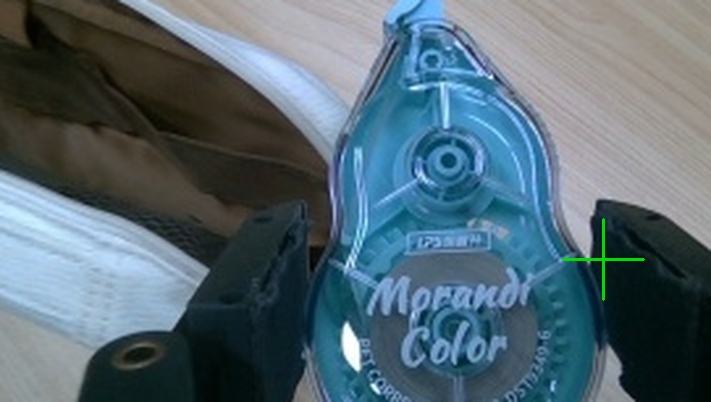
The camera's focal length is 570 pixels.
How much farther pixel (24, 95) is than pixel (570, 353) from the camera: 0.174 m.
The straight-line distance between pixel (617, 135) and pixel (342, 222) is 0.219 m.
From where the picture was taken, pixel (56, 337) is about 0.236 m away.
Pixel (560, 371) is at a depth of 0.079 m.
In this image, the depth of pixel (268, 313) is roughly 0.073 m.
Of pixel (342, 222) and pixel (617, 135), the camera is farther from pixel (617, 135).
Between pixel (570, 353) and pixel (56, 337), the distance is 0.219 m.
